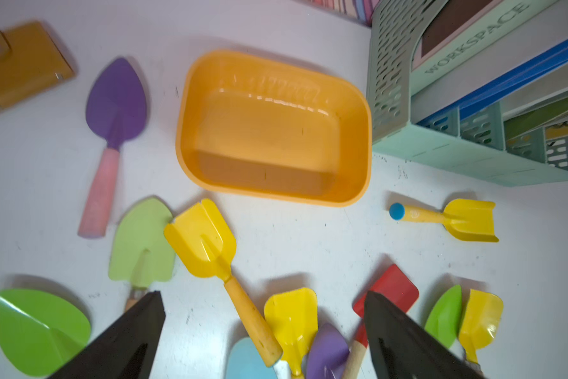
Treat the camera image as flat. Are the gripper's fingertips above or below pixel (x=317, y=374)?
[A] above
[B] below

[A] above

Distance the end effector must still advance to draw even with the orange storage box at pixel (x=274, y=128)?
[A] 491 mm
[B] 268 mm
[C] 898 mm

[B] 268 mm

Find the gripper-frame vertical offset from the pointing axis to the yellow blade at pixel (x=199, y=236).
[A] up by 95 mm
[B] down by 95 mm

[B] down by 95 mm

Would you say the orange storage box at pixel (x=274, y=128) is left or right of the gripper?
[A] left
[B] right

[B] right

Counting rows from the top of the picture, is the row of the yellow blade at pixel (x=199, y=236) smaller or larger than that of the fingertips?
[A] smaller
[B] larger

[A] smaller

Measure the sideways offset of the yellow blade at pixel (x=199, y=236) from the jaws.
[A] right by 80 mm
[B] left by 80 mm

[B] left by 80 mm

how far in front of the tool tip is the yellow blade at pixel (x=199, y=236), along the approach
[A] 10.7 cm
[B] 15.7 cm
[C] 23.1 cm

[B] 15.7 cm

